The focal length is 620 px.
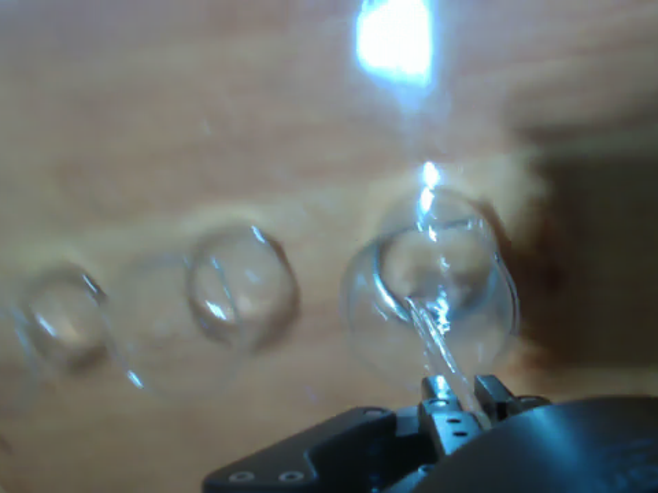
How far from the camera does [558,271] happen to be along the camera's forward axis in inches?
15.23

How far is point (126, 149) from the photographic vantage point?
424 mm

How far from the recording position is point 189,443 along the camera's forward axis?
47.5 centimetres

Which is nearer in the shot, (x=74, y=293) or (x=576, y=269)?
(x=576, y=269)

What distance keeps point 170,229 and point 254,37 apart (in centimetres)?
14.1

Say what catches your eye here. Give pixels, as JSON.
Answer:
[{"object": "glass rod", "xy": [436, 336]}, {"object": "beaker", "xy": [431, 280]}]

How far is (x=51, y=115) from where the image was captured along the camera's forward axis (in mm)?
427

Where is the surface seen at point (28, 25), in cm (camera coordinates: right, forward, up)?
(-19.5, 41.3, 14.3)

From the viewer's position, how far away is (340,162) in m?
0.40

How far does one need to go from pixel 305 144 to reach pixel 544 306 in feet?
0.61

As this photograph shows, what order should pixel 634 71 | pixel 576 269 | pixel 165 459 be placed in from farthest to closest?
pixel 165 459, pixel 576 269, pixel 634 71

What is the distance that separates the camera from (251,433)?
462mm

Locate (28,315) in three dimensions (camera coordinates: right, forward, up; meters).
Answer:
(-0.224, 0.475, -0.052)

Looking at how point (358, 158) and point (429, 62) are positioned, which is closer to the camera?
point (429, 62)

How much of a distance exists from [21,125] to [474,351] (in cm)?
33.8

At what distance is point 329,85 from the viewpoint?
0.39 meters

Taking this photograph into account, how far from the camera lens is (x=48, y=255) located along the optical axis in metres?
0.46

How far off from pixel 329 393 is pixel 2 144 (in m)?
0.29
